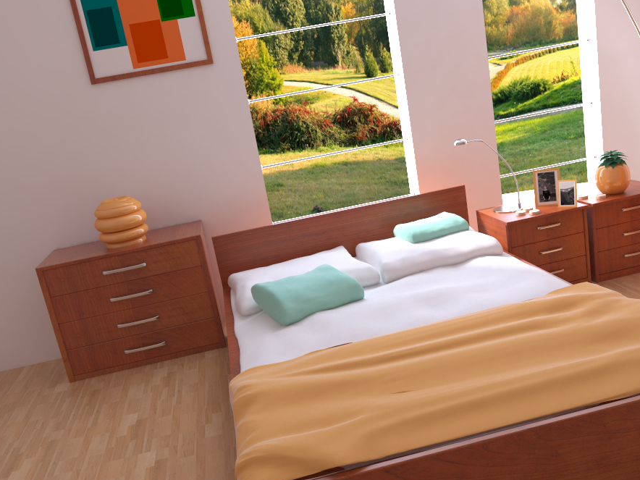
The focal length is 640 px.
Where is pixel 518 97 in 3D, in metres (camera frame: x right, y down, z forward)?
(1.76, -1.26, 5.70)

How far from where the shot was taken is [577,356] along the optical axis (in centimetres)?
195

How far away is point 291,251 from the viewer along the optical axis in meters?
3.50

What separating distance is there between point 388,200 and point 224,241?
106 centimetres

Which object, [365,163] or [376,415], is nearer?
[376,415]

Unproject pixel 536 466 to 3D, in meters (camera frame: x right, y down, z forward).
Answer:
(0.58, 0.60, 1.70)

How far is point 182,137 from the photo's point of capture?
352cm

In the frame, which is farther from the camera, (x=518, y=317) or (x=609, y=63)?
(x=609, y=63)

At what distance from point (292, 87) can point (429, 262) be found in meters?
3.05

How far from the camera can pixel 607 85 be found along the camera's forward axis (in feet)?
12.7

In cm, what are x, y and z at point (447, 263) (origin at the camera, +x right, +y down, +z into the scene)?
(61, 11, 304)

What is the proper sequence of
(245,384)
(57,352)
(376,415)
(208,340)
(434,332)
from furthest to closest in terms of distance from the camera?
(57,352) > (208,340) > (434,332) > (245,384) > (376,415)

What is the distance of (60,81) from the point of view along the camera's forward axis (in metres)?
3.36

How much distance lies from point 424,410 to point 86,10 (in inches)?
106

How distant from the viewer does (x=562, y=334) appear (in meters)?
2.07

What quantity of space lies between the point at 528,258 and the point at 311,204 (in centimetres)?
286

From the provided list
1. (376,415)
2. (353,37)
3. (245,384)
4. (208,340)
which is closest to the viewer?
(376,415)

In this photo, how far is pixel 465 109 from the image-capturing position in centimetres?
376

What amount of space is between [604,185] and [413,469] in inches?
89.4

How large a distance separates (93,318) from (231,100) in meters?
1.36

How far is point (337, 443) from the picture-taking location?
66.9 inches

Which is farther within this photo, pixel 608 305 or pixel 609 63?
pixel 609 63

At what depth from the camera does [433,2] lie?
3.60 m
